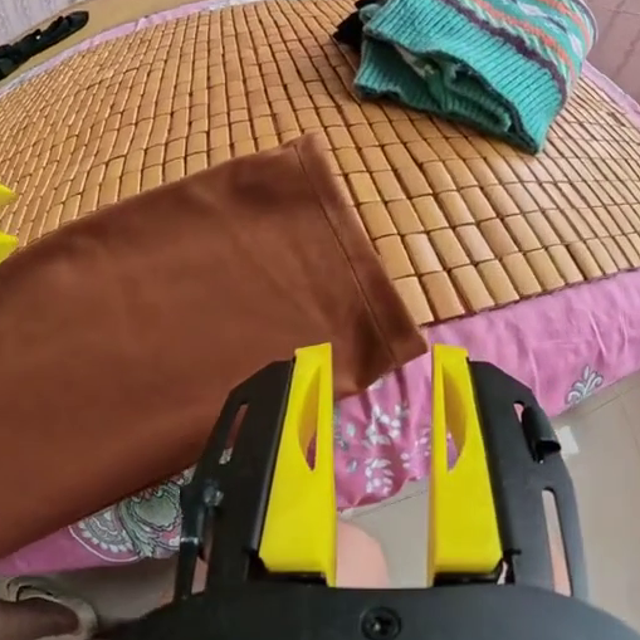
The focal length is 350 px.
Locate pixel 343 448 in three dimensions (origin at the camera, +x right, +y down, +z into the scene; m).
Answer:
(0.012, 0.073, 0.193)

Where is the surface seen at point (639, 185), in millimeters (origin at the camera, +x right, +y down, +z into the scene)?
(350, -165, 275)

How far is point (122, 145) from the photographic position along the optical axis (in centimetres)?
32.6

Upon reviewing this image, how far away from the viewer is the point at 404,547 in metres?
0.52

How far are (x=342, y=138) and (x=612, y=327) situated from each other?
0.916ft

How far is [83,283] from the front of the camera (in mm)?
236

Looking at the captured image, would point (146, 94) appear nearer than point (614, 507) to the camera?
Yes

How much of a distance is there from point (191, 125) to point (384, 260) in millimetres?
259

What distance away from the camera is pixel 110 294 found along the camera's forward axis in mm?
228

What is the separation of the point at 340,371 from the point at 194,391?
0.280ft

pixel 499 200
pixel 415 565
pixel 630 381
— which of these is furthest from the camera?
pixel 630 381

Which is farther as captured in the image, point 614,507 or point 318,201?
point 614,507

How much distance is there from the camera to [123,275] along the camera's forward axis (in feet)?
0.77

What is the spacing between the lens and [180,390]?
198mm

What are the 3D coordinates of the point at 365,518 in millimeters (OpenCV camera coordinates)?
(70, 349, 557)

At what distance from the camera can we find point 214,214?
0.25 meters

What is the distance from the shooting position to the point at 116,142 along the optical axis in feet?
1.09

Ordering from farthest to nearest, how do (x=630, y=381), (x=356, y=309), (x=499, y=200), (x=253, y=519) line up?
1. (x=630, y=381)
2. (x=499, y=200)
3. (x=356, y=309)
4. (x=253, y=519)

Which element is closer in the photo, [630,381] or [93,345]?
[93,345]

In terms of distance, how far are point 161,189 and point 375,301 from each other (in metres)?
0.19

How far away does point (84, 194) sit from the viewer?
11.55 inches

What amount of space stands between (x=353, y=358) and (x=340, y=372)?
0.01 m

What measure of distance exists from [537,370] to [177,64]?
0.57 meters
